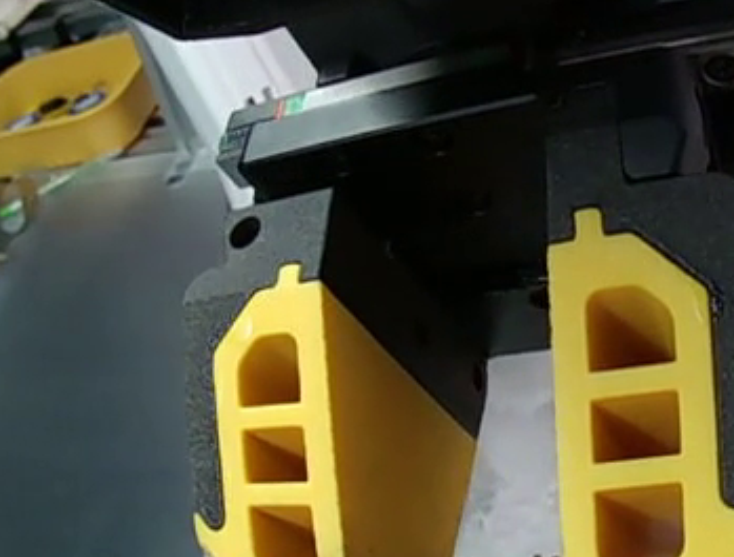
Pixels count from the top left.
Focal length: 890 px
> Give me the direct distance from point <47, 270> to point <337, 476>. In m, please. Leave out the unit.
0.695
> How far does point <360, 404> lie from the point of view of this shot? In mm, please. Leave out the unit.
128
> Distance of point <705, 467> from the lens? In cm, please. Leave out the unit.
9.4
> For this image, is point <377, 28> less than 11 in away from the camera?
Yes
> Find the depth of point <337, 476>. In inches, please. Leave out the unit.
4.6
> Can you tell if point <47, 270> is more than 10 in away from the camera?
Yes
